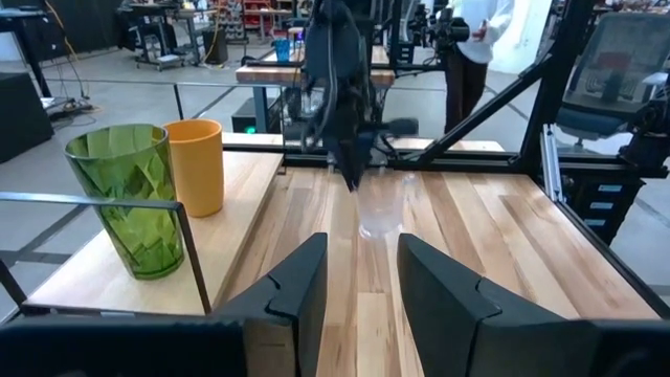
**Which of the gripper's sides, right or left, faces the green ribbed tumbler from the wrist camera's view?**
Left

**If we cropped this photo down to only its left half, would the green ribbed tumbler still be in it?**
Yes

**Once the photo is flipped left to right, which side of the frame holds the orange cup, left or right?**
Right

